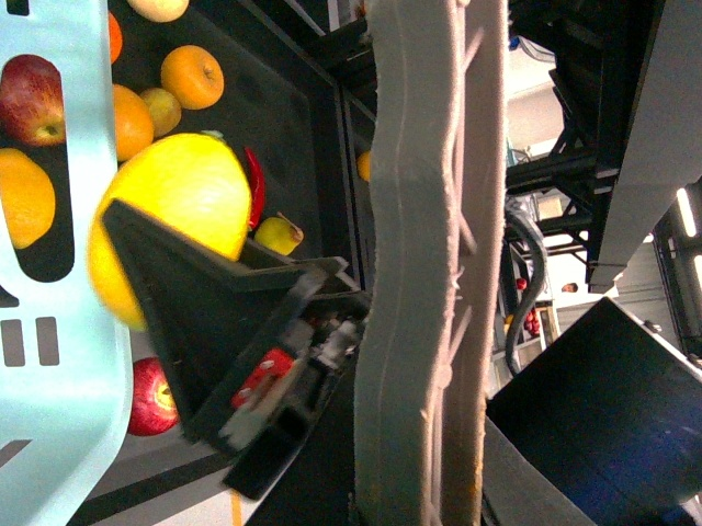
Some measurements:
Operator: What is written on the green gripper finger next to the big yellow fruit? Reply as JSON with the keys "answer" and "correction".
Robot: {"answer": null, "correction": "The gripper finger next to the big yellow fruit is black, not green, and no writing can be seen on it."}
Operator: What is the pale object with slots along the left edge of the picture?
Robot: It is a light blue plastic basket or crate.
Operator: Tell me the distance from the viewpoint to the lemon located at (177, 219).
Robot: 14.6 cm.
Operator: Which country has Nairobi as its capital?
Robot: Kenya
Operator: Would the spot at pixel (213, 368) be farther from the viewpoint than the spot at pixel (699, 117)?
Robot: No.
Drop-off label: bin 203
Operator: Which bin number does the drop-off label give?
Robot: Bin 203
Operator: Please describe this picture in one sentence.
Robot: A close-up wrist-camera view shows a black gripper by a large yellow fruit, with more fruit in a dark bin, a pale blue plastic basket on the left and robot equipment in the background.
